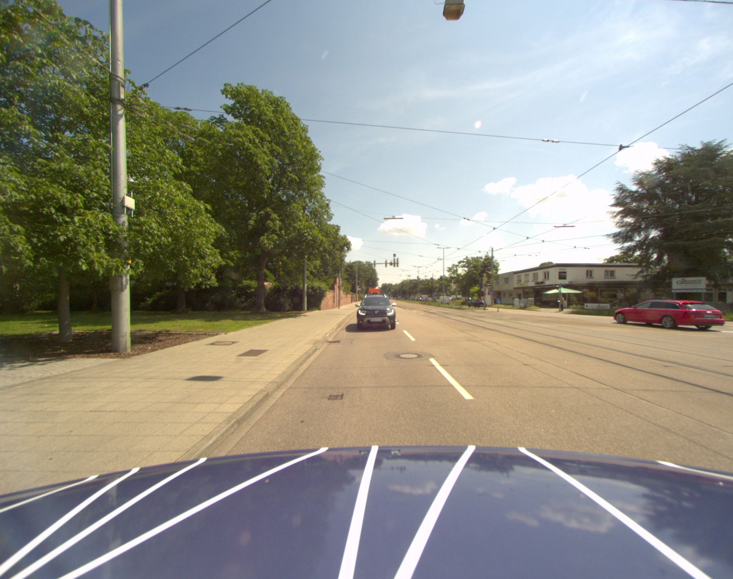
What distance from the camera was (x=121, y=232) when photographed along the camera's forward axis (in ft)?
23.8

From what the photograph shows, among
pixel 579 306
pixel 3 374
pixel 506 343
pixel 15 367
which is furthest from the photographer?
pixel 579 306

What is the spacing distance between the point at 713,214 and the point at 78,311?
60.0m

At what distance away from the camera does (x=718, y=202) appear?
28.6 meters

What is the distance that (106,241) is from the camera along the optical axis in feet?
26.2

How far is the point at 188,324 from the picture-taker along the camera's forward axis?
47.0ft

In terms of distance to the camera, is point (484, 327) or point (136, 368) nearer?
point (136, 368)

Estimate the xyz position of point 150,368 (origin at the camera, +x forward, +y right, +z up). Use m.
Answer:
(6.47, -4.81, -1.77)

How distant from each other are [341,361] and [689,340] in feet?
43.5

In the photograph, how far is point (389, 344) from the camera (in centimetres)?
995

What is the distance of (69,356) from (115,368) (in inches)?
89.5

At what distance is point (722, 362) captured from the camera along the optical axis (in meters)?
6.96

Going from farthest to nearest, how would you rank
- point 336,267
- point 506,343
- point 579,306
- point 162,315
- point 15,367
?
point 336,267 → point 579,306 → point 162,315 → point 506,343 → point 15,367

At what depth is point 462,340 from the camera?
10849mm

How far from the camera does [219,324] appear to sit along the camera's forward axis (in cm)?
1514

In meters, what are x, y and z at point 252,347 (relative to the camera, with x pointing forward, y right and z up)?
(8.80, -3.48, -1.80)

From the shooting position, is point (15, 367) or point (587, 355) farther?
point (587, 355)

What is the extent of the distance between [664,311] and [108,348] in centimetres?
2377

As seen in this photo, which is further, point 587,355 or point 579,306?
point 579,306

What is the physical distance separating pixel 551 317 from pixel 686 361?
16.8 m

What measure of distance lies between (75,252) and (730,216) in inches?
1968

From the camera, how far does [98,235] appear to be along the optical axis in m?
7.03

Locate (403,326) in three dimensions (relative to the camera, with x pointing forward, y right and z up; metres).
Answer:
(15.89, 2.07, -2.07)
